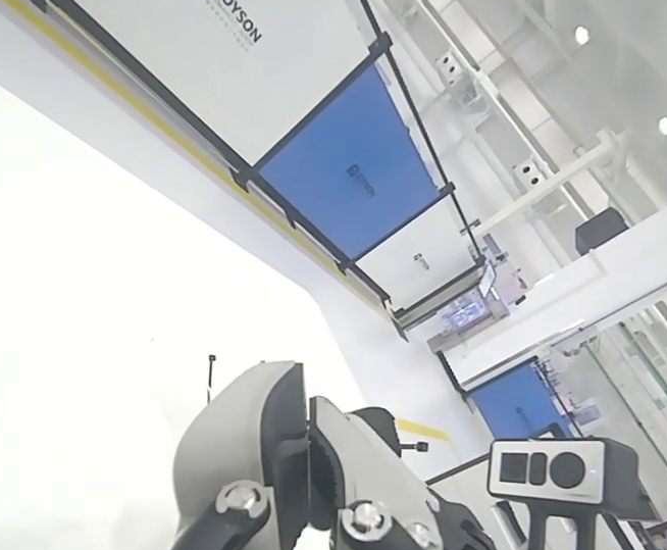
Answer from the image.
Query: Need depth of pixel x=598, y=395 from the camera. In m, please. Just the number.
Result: 4.26
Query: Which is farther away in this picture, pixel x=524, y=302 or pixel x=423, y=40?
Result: pixel x=423, y=40
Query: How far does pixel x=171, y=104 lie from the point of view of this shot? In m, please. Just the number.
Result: 2.14
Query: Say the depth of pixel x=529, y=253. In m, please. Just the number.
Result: 4.48
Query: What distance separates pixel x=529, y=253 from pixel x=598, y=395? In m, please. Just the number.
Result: 1.46
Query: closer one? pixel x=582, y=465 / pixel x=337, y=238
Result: pixel x=582, y=465
